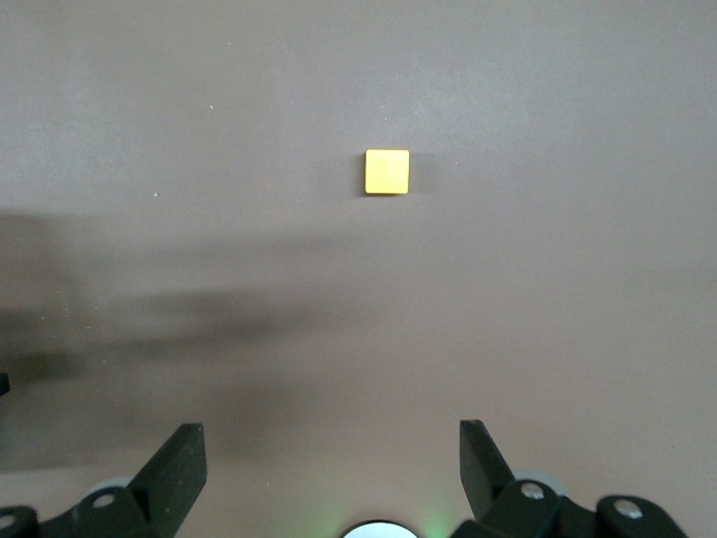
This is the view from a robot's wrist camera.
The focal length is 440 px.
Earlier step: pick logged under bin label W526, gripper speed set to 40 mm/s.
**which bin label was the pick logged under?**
The pick was logged under bin label W526.

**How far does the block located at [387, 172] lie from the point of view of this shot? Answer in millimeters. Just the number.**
511

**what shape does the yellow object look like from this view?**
It looks square with slightly rounded corners.

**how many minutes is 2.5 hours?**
2.5 hours is 150 minutes.

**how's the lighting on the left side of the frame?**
Dimmer, with soft dark shadows.

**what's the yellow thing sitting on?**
It's sitting on a plain grey surface.

